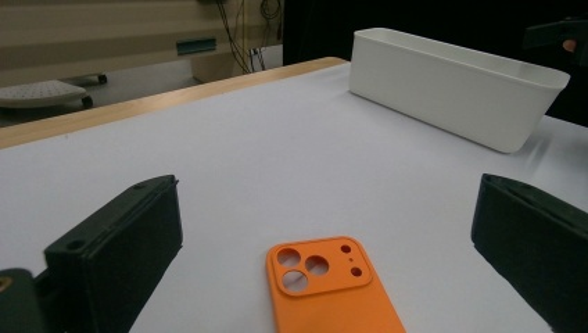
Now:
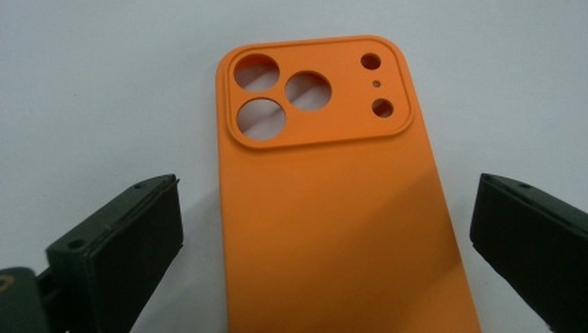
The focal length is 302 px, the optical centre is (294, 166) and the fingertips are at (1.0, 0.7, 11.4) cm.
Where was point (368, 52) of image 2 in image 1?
[343, 244]
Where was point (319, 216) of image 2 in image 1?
out of view
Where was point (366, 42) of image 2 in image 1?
[342, 239]
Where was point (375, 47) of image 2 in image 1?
[346, 242]
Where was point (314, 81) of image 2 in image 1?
[318, 260]
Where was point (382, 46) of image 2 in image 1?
[349, 241]
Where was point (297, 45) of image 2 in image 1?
[307, 242]
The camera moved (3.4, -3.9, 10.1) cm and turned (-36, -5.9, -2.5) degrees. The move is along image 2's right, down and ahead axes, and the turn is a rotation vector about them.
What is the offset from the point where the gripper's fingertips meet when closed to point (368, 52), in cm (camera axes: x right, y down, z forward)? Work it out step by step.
Match in image 1: (343, 244)
Lens distortion: small, but there's too little parallax to triangulate reliably
Estimated depth ≈ 11.9 cm
Right of the camera = (x − centre x) × depth ÷ focal length = (368 − 294) × 11.9 ÷ 302 = 2.9 cm
Down from the camera = (y − centre y) × depth ÷ focal length = (52 − 166) × 11.9 ÷ 302 = -4.5 cm
From the fingertips = (right, down, depth) − fingertips = (2.9, -4.5, 11.9) − (1.0, 0.7, 11.4) = (1.9, -5.2, 0.5) cm
Between the fingers? no
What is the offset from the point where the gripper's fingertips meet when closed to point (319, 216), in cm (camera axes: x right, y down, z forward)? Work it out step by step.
Match in image 1: out of view, so can't triangulate
Estimated depth ≈ 10.0 cm
Right of the camera = (x − centre x) × depth ÷ focal length = (319 − 294) × 10.0 ÷ 302 = 0.8 cm
Down from the camera = (y − centre y) × depth ÷ focal length = (216 − 166) × 10.0 ÷ 302 = 1.7 cm
From the fingertips = (right, down, depth) − fingertips = (0.8, 1.7, 10.0) − (1.0, 0.7, 11.4) = (-0.2, 1.0, -1.4) cm
Between the fingers? yes
